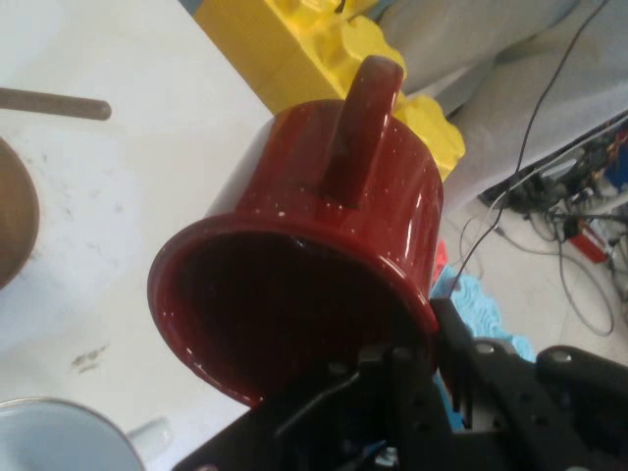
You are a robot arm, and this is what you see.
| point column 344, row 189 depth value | 6.2 inches |
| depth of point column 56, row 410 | 10.7 inches |
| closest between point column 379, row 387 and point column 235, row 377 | point column 379, row 387 |
